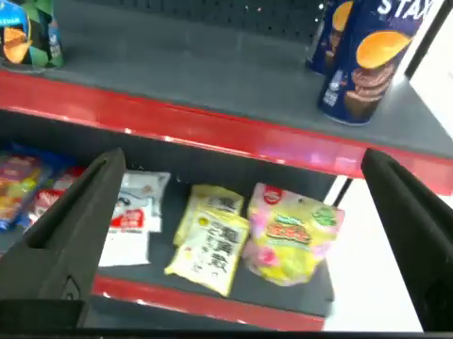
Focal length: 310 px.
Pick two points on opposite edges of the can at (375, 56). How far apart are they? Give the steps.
Physical size ≈ 6.2 cm
Opposite edges: (341, 38), (396, 67)
Apparent size = √((396 − 341)² + (67 − 38)²) = 62 px
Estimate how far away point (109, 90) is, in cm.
32.4
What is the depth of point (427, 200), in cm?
9.3
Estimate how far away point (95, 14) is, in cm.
53.3
